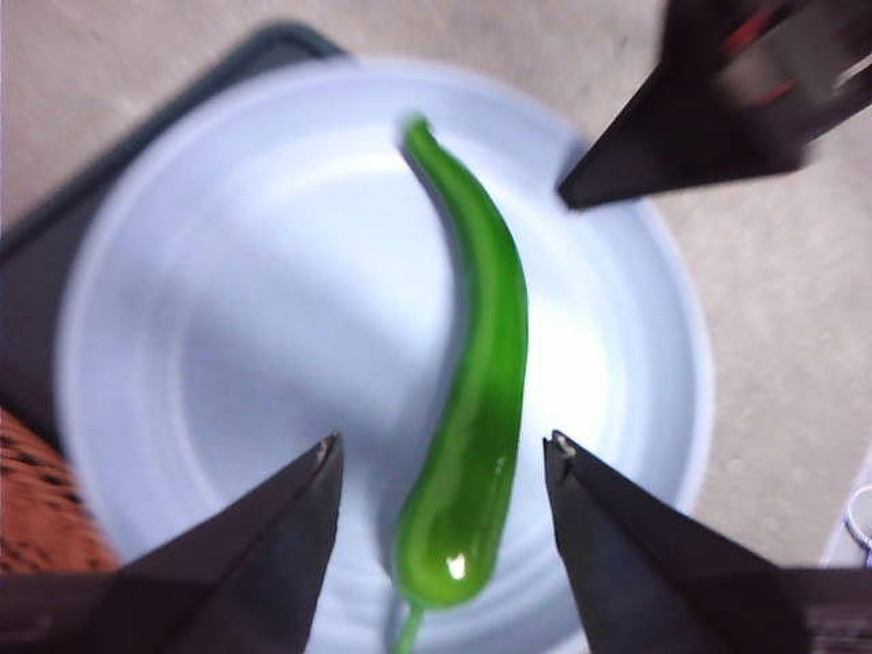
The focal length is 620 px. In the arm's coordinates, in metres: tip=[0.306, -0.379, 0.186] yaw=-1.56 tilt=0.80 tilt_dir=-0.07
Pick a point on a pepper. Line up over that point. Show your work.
Pepper: at (477, 395)
Spot straight below the gripper: (427, 512)
Gap right in the picture ~ 0.017 m
Gap up in the picture ~ 0.040 m
Picture right, in the arm's axes = (cos(yaw), sin(yaw)) = (cos(-1.56), sin(-1.56)) = (0.011, -1.000)
Picture up, in the arm's axes = (-sin(yaw), cos(yaw)) = (1.000, 0.011)
Move = gap right * picture right + gap up * picture up = 0.017 * (0.011, -1.000) + 0.040 * (1.000, 0.011) = (0.040, -0.017) m
New position = tip + move = (0.306, -0.379) + (0.040, -0.017) = (0.346, -0.396) m
Length of the move = sqrt(0.040**2 + (-0.017)**2) = 0.043 m
Already lined up (within 0.02 m)? 0.043 >= 0.02, so no
